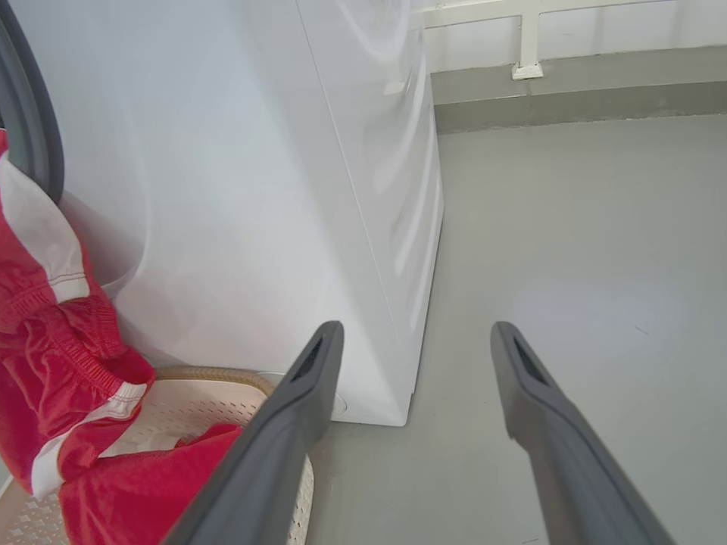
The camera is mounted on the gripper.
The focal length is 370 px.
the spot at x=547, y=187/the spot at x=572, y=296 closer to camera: The spot at x=572, y=296
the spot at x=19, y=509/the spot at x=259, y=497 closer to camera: The spot at x=259, y=497
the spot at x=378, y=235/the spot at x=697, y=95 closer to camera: The spot at x=378, y=235
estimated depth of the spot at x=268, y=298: 29 centimetres
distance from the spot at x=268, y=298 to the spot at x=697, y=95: 105 centimetres
